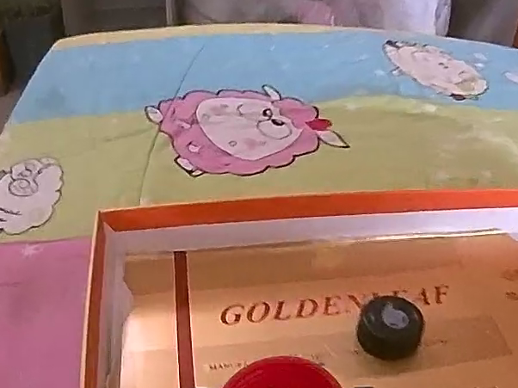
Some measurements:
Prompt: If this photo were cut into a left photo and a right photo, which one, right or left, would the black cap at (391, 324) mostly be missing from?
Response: Left

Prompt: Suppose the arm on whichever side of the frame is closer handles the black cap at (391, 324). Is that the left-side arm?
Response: No

